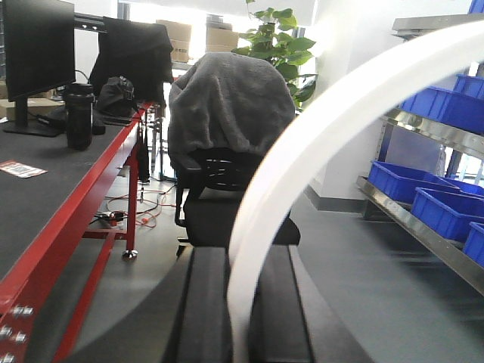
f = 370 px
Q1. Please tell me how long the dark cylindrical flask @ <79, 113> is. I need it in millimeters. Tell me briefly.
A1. About 210 mm, I think.

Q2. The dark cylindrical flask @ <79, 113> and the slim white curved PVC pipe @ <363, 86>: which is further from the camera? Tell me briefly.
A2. The dark cylindrical flask is the more distant one.

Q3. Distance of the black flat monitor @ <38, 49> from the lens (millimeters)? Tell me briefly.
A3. The camera is 1236 mm from the black flat monitor @ <38, 49>.

